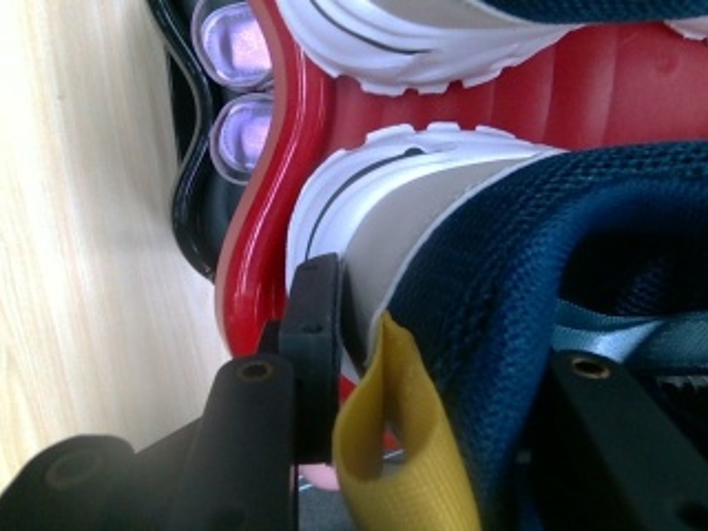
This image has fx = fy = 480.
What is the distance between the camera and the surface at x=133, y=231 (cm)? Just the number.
43.9
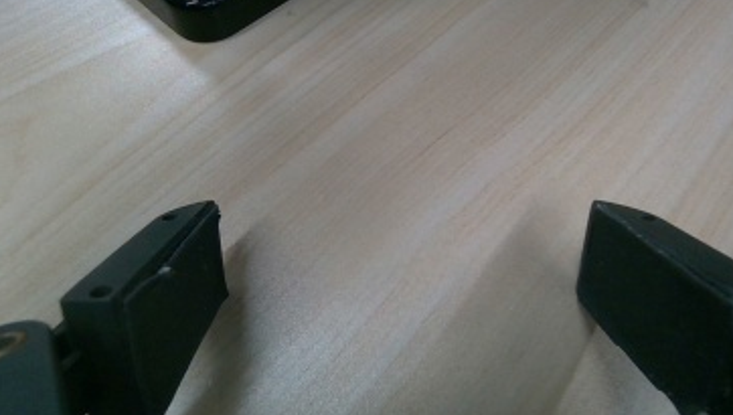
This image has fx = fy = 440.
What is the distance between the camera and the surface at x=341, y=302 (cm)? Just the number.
10.1
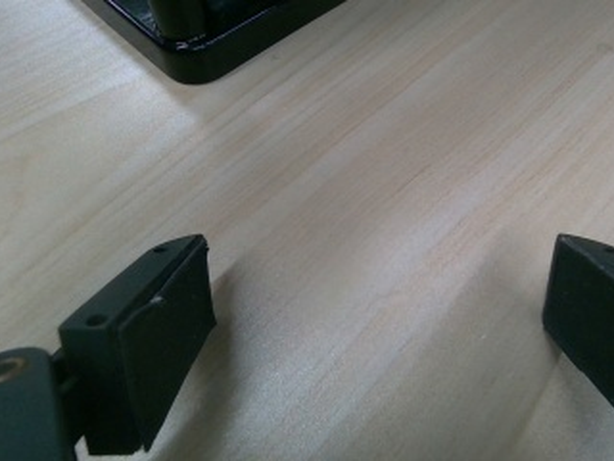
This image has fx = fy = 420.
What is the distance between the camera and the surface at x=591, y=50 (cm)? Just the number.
14.2
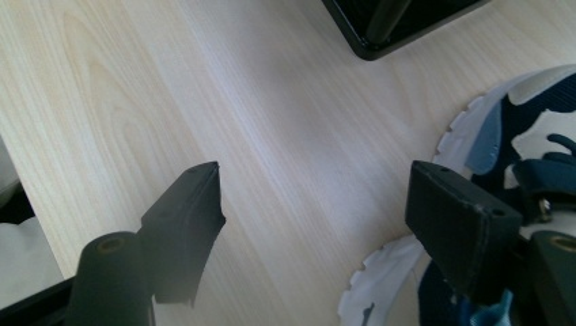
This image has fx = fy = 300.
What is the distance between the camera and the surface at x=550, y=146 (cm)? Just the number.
13.7
